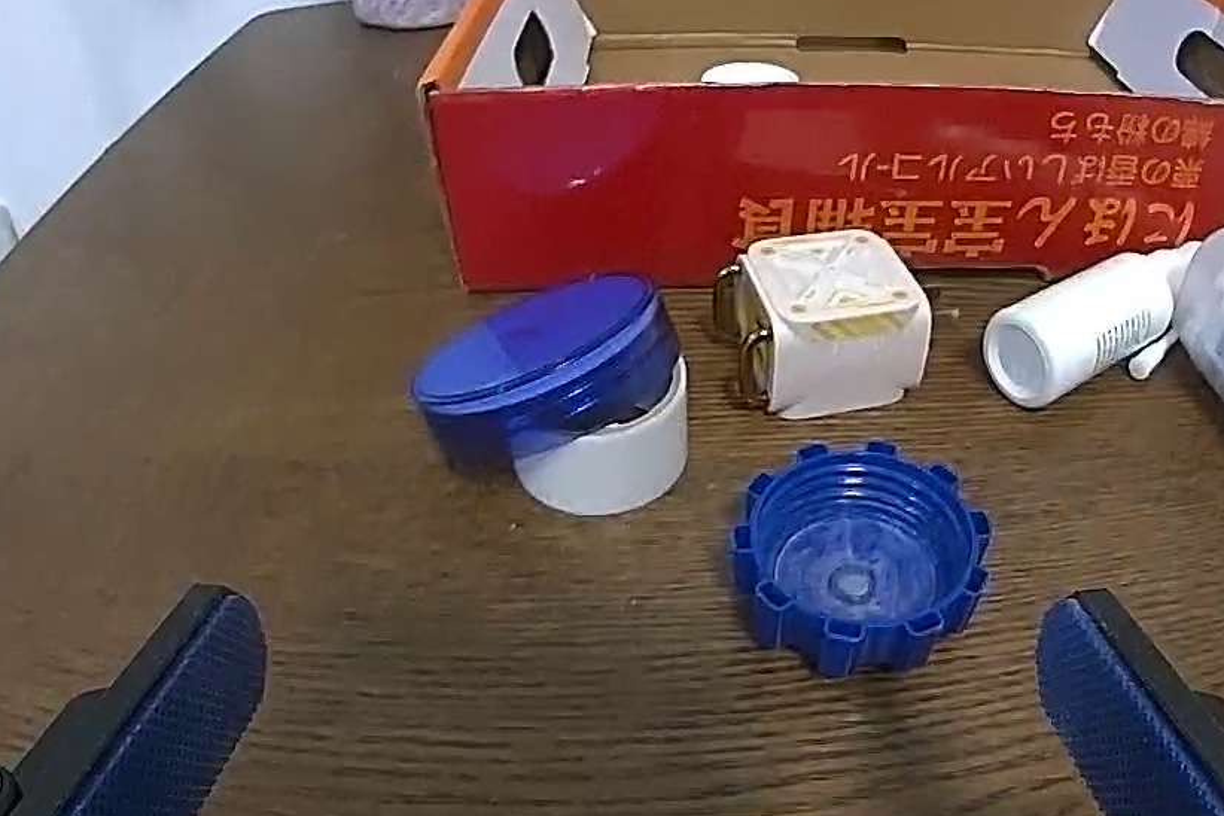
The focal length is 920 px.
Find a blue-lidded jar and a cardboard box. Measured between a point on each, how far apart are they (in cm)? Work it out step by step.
Blue-lidded jar: pixel (582, 356), depth ≈ 19.8 cm
Cardboard box: pixel (955, 115), depth ≈ 24.1 cm
Offset in the image plane ≈ 11.9 cm
Depth offset = 24.1 - 19.8 = 4.3 cm
Straight-line distance = sqrt(offset in the image plane^2 + depth offset^2) = sqrt(11.9^2 + 4.3^2) = 12.7 cm
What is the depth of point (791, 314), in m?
0.220
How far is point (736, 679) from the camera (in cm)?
17.5
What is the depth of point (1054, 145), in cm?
24.6
